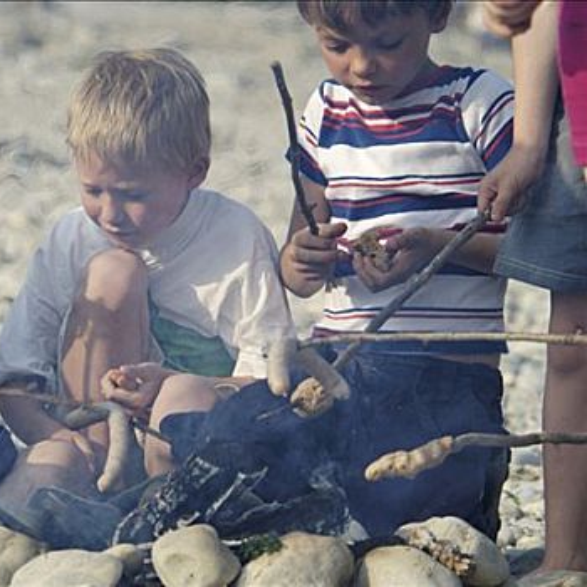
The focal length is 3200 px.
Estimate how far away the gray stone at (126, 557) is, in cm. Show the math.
Endpoints: (104, 552), (148, 552)
True span ≈ 8.8 cm
Span in the image = 148 - 104 = 44 px
Distance from the camera = focal length * true span / span in the image = 3200 * 8.8 / 44 = 640.0 cm
